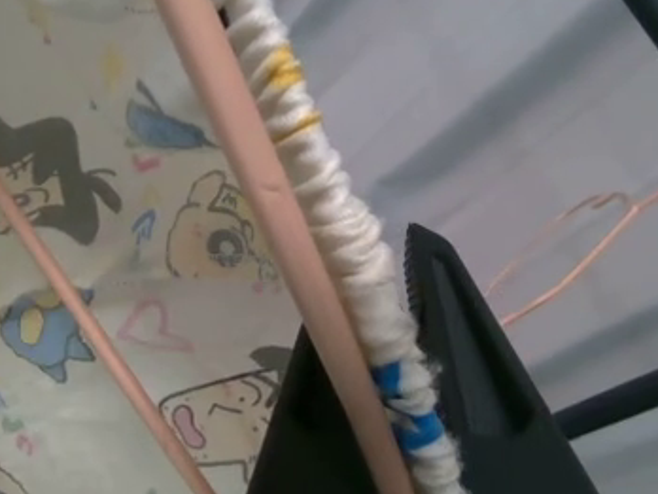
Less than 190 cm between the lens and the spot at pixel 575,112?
Yes

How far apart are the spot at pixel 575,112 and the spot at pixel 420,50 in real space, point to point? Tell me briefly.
Roughly 32.7 cm in a straight line.

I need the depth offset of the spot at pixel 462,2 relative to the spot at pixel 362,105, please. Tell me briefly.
-24.9 cm, approximately.

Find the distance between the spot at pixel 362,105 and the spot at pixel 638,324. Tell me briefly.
They're about 70.6 cm apart.

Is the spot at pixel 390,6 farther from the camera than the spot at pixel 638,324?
Yes

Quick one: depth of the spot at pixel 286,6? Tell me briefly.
About 137.2 cm from the camera.

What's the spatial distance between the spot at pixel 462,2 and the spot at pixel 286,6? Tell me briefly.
Roughly 44.8 cm.

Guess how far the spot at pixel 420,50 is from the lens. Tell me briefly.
Depth: 117.3 cm.

